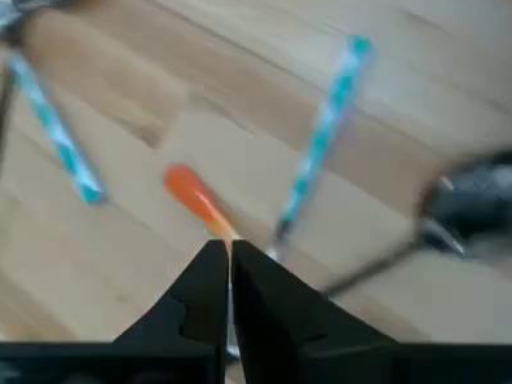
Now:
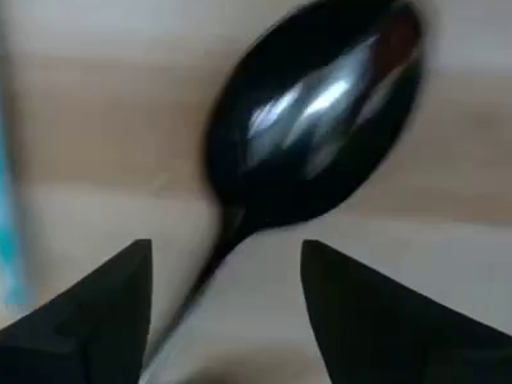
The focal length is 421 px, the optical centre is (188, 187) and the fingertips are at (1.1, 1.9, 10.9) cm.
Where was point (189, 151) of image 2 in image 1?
[415, 188]
